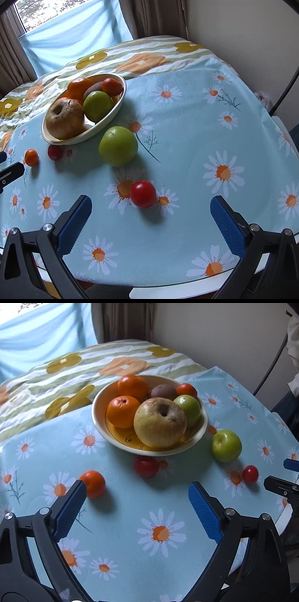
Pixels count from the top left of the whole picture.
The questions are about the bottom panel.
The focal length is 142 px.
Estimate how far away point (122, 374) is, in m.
0.651
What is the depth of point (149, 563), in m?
0.131
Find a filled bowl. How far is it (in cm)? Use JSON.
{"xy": [102, 427], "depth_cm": 21.3}
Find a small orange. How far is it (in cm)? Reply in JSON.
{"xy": [94, 483], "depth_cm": 16.2}
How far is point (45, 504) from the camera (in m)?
0.166
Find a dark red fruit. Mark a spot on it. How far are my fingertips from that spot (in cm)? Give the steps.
Where the fingertips would meet: pixel (138, 480), depth ≈ 13.1 cm
Dark red fruit: pixel (146, 466), depth ≈ 18.3 cm
Forward = object depth − fingertip depth = 18.3 − 13.1 = 5.2 cm
Right of the fingertips ≈ 1.1 cm
Down from the fingertips ≈ -0.5 cm
Distance = √(forward² + right² + down²) = √(5.2² + 1.1² + (-0.5)²) = 5.3 cm
